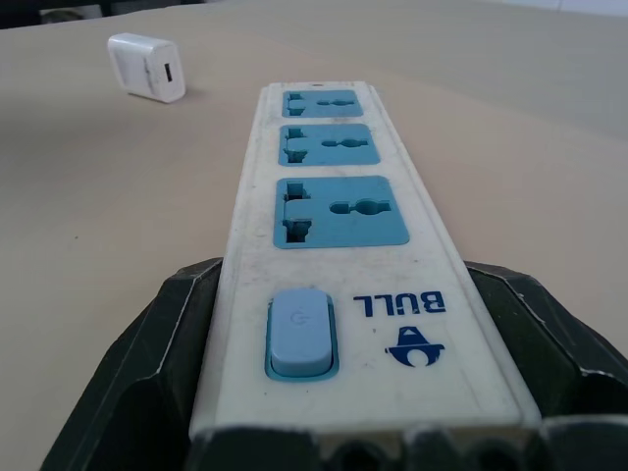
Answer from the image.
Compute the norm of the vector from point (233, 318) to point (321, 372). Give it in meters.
0.02 meters
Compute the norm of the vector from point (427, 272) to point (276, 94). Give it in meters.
0.12 meters
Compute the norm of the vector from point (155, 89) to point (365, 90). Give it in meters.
0.16 meters
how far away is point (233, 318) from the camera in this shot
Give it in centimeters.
7 centimeters
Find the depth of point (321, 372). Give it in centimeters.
7 centimeters
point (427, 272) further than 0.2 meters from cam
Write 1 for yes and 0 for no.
0
